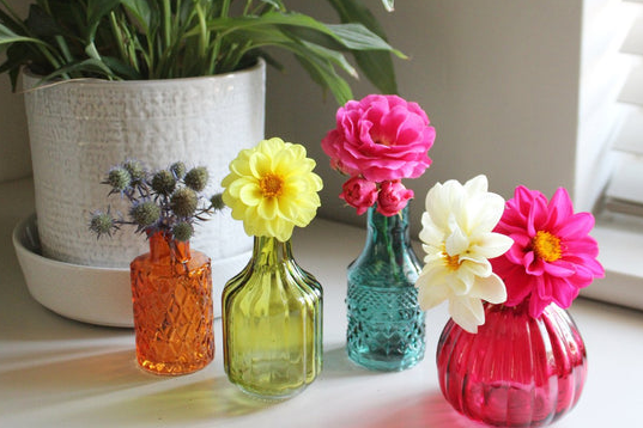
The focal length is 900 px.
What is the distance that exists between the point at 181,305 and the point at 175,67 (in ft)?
0.72

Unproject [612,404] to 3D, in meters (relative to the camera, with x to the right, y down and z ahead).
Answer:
(0.22, 0.14, 0.68)

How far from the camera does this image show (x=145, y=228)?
2.22ft

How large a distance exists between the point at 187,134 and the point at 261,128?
99mm

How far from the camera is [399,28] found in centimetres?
98

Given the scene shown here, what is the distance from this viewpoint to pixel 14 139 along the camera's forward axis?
3.96 feet

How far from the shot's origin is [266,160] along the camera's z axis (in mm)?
633

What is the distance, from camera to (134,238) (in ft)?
2.50

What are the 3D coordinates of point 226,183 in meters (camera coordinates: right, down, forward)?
(-0.07, -0.02, 0.64)

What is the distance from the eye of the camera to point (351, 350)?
0.74 metres

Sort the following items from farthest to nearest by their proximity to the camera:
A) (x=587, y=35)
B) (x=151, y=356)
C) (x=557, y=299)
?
1. (x=587, y=35)
2. (x=151, y=356)
3. (x=557, y=299)

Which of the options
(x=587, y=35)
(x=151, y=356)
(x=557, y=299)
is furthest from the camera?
(x=587, y=35)

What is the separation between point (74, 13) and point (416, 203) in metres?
0.44

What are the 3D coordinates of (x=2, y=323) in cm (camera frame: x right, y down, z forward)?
(-29, 10, 82)

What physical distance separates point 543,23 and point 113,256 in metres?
0.47

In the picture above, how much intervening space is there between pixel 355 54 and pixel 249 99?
0.14m

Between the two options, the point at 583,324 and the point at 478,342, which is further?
the point at 583,324

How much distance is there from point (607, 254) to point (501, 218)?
11.8 inches

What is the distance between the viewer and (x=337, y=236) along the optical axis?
3.37ft

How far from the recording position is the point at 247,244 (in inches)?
32.3

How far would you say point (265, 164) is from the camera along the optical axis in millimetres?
633

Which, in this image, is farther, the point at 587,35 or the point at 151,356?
the point at 587,35

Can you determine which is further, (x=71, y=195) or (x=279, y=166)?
(x=71, y=195)
